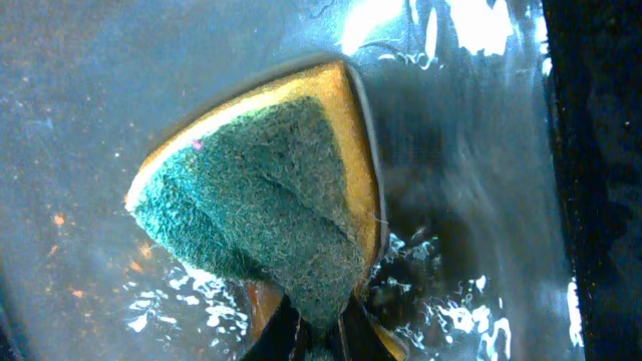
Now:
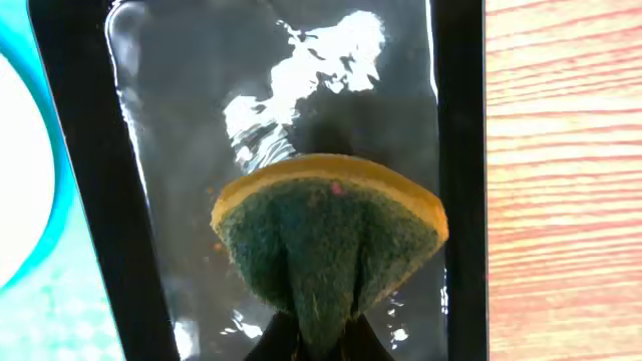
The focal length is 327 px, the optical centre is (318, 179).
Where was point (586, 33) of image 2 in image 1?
out of view
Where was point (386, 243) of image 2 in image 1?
moved
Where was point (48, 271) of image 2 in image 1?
out of view
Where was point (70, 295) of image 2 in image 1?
out of view
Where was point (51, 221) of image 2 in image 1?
out of view
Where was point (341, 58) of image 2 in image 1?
out of view
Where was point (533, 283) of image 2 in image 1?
out of view
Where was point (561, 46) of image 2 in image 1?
out of view
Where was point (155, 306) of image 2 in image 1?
out of view
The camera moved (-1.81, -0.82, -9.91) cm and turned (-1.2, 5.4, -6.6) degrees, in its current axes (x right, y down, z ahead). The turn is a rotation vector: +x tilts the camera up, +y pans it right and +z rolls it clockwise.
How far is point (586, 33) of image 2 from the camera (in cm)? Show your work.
Match in image 1: out of view, so can't triangulate
Depth ≈ 17.2 cm
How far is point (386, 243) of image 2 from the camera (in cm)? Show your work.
Match in image 1: it moved, so can't triangulate
Depth ≈ 7.7 cm
